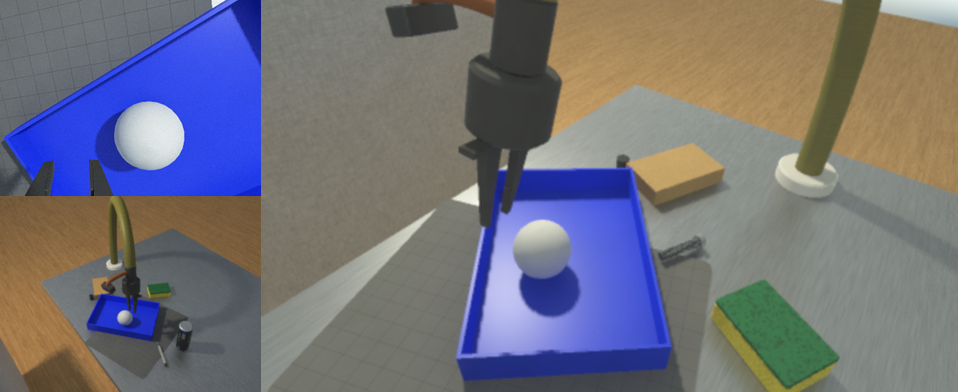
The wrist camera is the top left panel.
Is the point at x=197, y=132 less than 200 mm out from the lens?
No.
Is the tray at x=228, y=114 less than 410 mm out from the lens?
Yes.
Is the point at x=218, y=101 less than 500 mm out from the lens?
Yes.
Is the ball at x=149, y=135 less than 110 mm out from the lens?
No.
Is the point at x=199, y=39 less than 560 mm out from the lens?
Yes.
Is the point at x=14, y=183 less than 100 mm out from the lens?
No.
